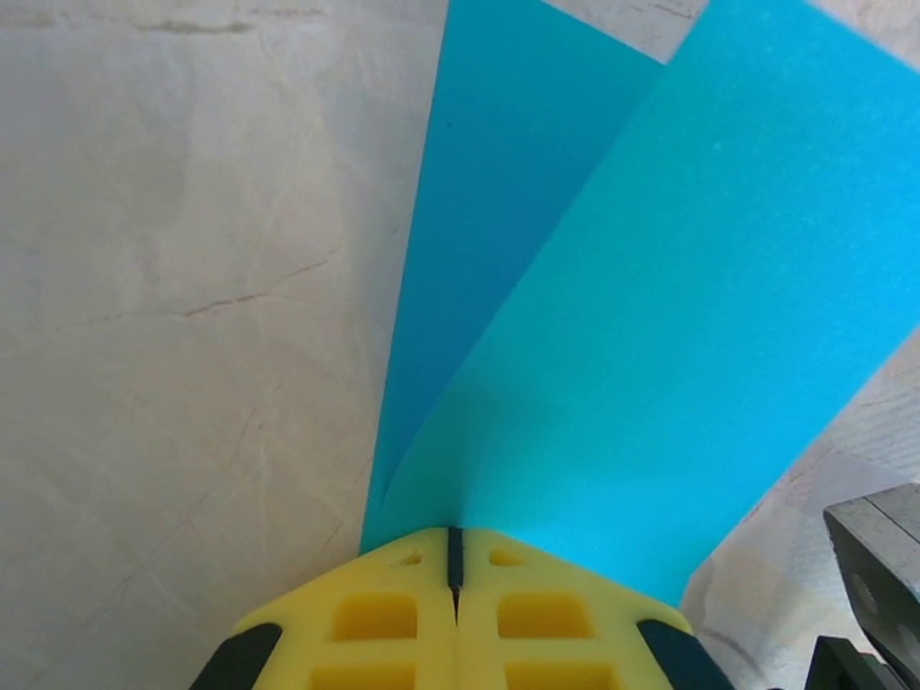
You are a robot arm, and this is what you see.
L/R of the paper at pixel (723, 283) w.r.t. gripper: right
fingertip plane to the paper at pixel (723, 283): 0.032 meters
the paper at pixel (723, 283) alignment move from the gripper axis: right 0.050 meters; up 0.037 meters
